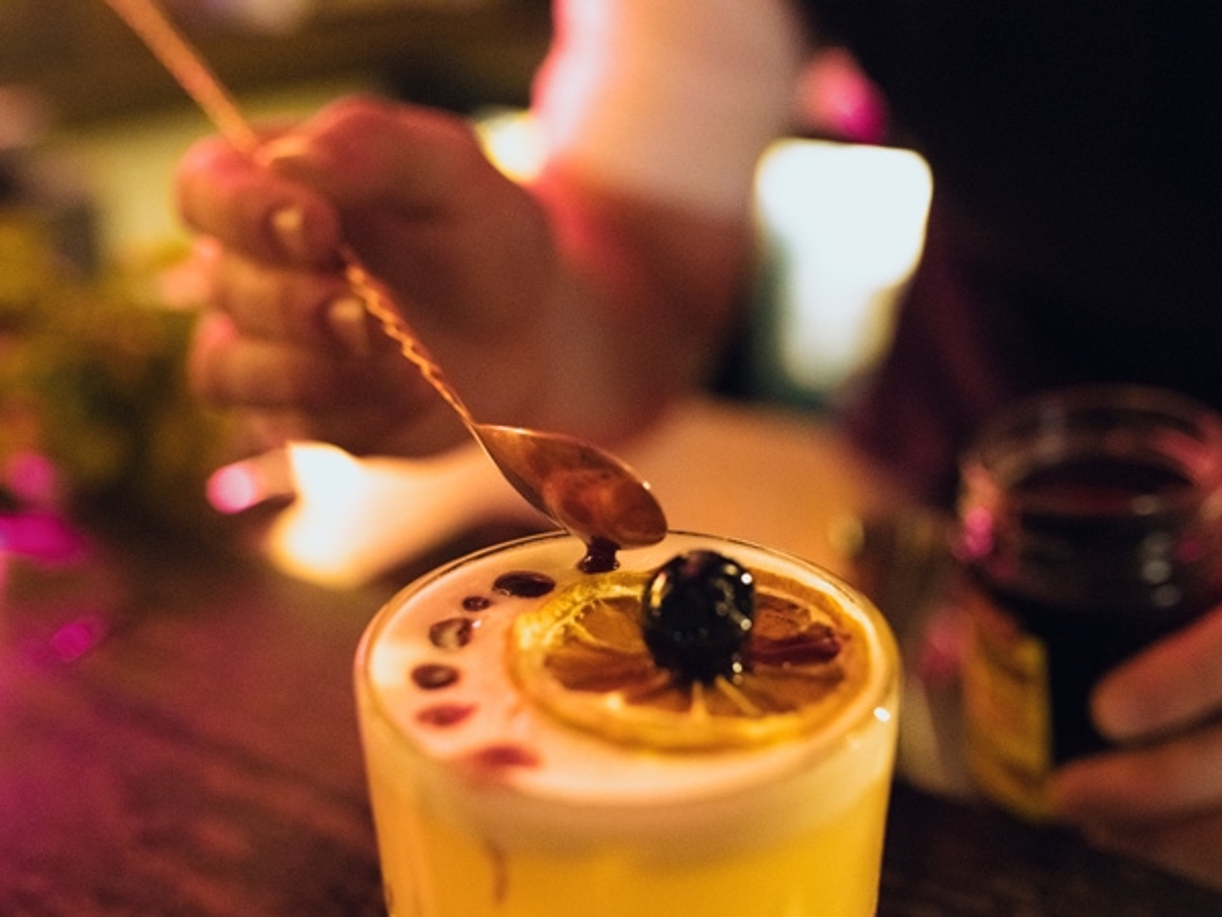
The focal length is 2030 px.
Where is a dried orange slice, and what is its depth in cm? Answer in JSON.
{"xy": [669, 706], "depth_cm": 30.1}
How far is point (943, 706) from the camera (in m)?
0.511
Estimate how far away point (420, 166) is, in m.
0.456
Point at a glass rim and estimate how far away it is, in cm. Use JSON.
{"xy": [787, 559], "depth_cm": 33.8}
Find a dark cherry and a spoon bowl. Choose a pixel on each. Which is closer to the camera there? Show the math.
Dark cherry: pixel (699, 616), depth ≈ 30.5 cm
Spoon bowl: pixel (575, 486), depth ≈ 34.8 cm
Compare the depths: 30.5 < 34.8
Closer: dark cherry
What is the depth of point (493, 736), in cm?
29.9
